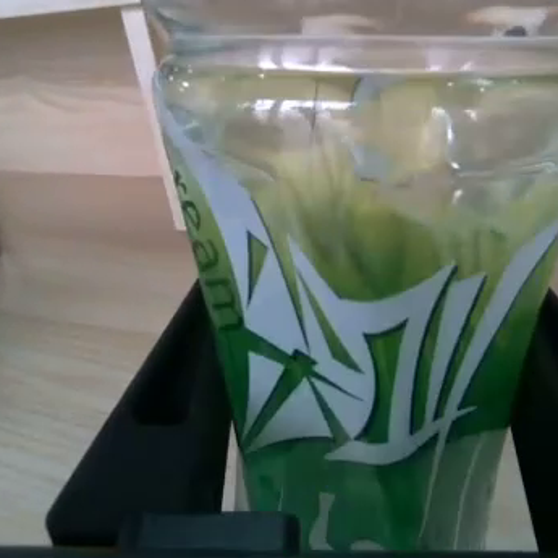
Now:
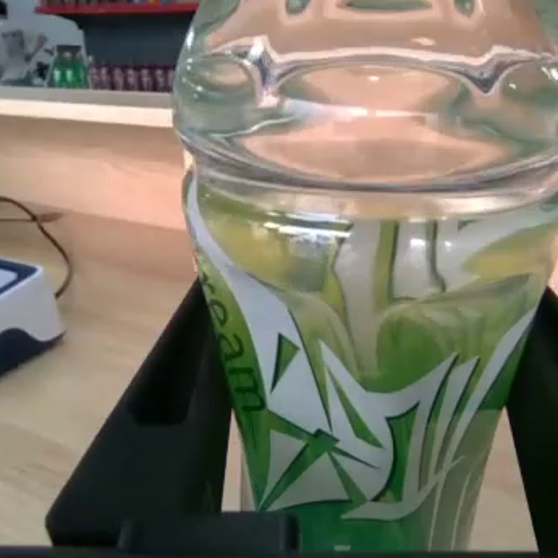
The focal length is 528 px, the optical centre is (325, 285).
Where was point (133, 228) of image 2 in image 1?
[83, 183]
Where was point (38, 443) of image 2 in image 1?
out of view
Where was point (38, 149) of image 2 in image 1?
out of view
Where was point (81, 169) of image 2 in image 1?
[0, 111]
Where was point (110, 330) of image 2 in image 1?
[57, 347]
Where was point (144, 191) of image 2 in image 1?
[91, 130]
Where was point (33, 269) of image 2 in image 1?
out of view
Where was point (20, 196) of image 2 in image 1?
out of view
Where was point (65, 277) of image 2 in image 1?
out of view
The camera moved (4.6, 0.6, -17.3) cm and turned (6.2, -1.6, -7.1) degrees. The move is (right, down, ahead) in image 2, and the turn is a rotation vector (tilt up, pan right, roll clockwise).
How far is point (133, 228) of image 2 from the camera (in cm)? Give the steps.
In image 1: (83, 183)
Lens distortion: small
Corrected for the turn = (83, 183) rotated by (-6.2, 1.6, 7.1) degrees = (115, 215)
Parallax in x = 115 - 133 = -18 px
Pixels from centre = 115 - 325 = -210 px
Depth = (focal length × move right - pixels from centre × move ahead) / parallax = (528 × 4.6 - (-210) × (-17.3)) / (-18) = (2428.8 - 3633) / (-18) = -1204.2 / (-18) = 66.9 cm
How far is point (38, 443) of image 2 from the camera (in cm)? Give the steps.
In image 1: out of view, so can't triangulate
Estimated depth ≈ 31.7 cm
